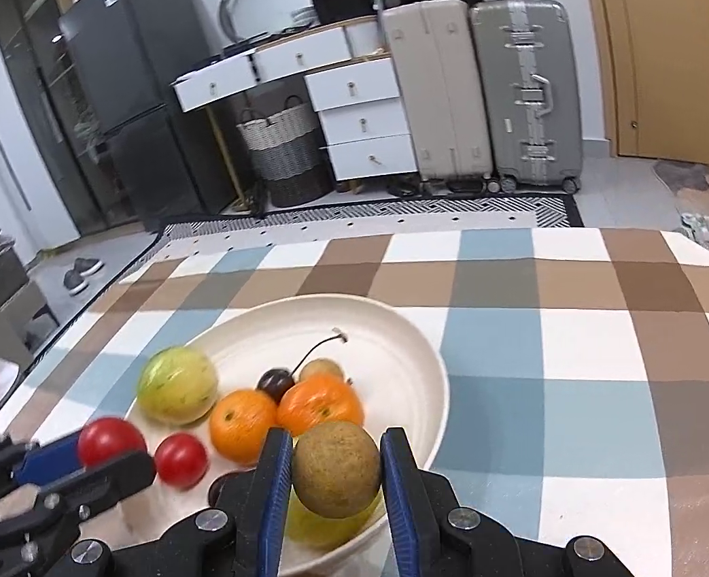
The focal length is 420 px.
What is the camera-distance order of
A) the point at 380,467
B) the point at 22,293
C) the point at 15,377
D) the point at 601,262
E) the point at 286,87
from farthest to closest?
the point at 286,87
the point at 22,293
the point at 15,377
the point at 601,262
the point at 380,467

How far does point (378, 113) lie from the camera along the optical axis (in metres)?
1.537

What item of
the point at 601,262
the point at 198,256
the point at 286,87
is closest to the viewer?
the point at 601,262

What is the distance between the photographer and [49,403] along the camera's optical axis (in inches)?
12.24

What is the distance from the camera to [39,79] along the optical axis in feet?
6.144

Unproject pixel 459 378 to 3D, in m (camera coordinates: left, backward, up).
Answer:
(-0.062, -0.234, -0.051)

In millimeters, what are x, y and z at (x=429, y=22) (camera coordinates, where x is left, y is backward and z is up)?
(-270, -1247, 951)

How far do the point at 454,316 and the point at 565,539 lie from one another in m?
0.169

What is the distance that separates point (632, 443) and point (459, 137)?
149.7 cm

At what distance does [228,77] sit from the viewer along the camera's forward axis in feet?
5.088

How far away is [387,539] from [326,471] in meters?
0.090

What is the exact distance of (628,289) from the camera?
0.261 meters

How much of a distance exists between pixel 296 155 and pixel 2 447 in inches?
68.97

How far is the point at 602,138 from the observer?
168.8 cm

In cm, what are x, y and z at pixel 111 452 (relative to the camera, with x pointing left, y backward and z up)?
(10.3, -14.4, -6.7)

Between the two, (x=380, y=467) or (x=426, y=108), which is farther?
(x=426, y=108)

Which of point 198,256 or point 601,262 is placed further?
point 198,256

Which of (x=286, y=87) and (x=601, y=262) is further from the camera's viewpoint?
(x=286, y=87)

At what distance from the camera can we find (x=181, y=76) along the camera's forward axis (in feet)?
5.910

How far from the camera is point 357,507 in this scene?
0.103 metres

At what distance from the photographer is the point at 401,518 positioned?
0.079 metres

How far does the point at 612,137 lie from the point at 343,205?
1363mm

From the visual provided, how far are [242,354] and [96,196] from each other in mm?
2771
